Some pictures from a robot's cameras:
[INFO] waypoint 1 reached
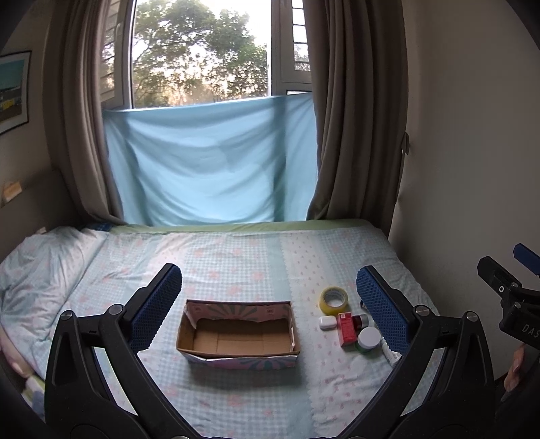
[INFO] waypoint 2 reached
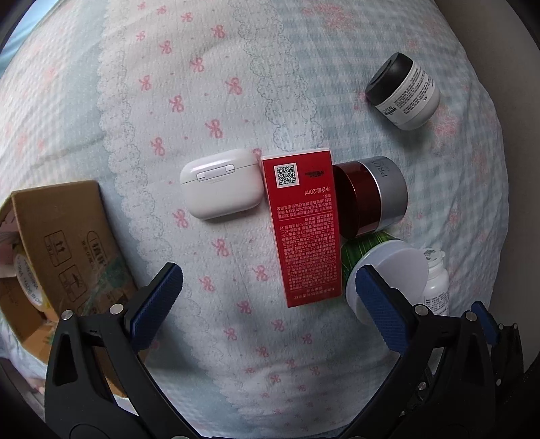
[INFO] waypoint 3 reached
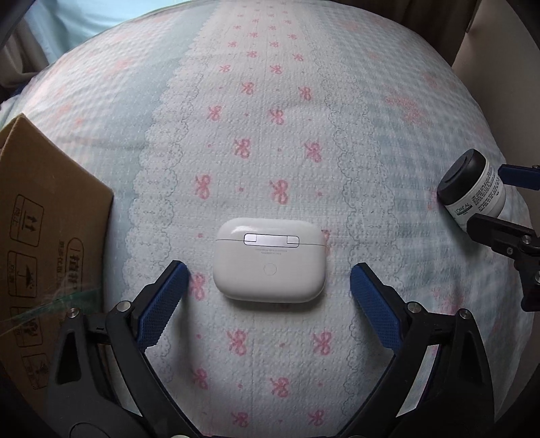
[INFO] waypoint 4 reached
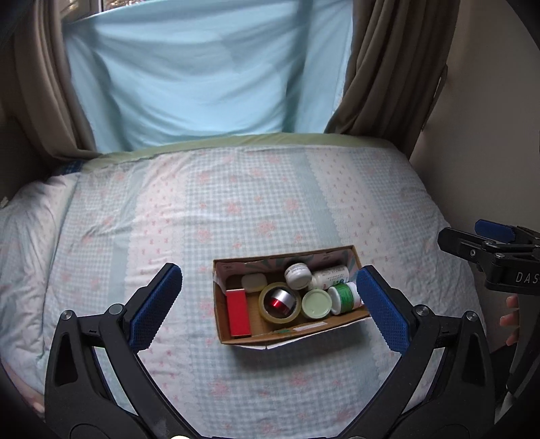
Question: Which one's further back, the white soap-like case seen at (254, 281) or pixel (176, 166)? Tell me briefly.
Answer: It would be pixel (176, 166).

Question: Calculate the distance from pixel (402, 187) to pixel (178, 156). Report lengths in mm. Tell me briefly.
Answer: About 867 millimetres apart.

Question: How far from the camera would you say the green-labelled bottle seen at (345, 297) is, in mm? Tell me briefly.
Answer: 404 millimetres, roughly.

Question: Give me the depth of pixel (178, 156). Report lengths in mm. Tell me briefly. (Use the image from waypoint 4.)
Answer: 706 millimetres from the camera.

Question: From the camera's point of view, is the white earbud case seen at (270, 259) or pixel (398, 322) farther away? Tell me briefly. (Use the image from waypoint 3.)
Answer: It's the white earbud case seen at (270, 259).

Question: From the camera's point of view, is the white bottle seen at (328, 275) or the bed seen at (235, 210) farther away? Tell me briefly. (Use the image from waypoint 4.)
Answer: Farther: the bed

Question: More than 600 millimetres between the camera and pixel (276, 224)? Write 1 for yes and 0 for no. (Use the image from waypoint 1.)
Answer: 1

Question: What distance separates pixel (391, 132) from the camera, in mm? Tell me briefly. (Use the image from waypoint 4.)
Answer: About 914 millimetres from the camera.

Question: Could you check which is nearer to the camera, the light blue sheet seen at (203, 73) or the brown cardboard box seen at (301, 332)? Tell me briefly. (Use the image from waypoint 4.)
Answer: The brown cardboard box is in front.

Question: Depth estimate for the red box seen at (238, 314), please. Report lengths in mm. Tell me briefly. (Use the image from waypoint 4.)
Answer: 395 millimetres or so.

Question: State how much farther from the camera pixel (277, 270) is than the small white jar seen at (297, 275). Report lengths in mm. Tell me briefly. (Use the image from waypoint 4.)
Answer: I'd say 71 millimetres.

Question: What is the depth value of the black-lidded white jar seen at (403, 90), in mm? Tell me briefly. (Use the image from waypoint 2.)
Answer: About 131 millimetres from the camera.

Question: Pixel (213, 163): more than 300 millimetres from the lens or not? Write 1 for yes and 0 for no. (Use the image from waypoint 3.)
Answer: 0

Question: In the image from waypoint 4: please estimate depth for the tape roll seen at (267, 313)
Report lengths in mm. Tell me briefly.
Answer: The camera is 403 millimetres from the tape roll seen at (267, 313).

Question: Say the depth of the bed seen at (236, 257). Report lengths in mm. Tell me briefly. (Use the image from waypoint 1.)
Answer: About 856 millimetres.

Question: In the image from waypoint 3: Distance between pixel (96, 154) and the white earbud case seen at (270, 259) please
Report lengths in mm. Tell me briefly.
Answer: Around 172 millimetres.

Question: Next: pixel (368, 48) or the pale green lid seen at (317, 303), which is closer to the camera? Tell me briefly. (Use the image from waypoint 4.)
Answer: Should be the pale green lid seen at (317, 303).

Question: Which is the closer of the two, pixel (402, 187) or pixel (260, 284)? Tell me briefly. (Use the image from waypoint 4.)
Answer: Pixel (260, 284).

